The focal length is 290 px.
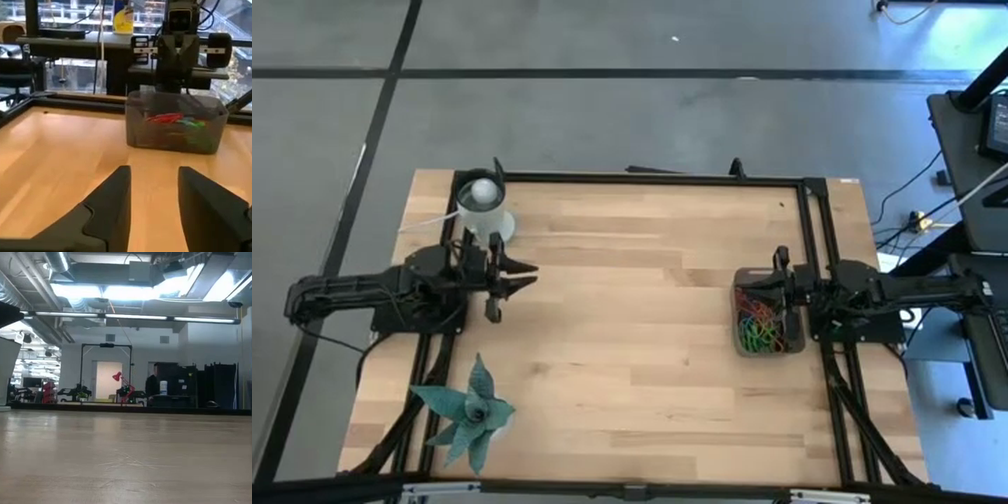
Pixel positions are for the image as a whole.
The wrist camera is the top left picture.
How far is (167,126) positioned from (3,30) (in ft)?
9.102

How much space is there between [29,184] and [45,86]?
193.9 cm

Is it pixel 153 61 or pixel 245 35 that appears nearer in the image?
pixel 153 61

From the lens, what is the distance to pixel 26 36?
1.104 metres

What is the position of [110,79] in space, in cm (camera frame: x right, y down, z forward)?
(-5.9, -16.9, 107.1)

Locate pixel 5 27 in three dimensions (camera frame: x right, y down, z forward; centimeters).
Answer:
(-117.7, -96.2, 284.3)

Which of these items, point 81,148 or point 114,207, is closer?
point 114,207

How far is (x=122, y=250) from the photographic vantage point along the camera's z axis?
0.082 meters

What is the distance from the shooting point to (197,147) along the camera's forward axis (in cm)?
56.3

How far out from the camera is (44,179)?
0.443m

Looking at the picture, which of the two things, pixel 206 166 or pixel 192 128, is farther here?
pixel 192 128

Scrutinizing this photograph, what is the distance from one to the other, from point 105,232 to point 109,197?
0.060 ft

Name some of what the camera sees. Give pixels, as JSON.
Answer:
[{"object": "rubber bands", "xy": [176, 119]}]

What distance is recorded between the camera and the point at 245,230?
0.061 m

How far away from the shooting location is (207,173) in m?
0.493

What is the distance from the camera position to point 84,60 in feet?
3.528

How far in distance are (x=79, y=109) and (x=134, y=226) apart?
0.470 meters

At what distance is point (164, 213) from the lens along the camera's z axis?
1.260ft
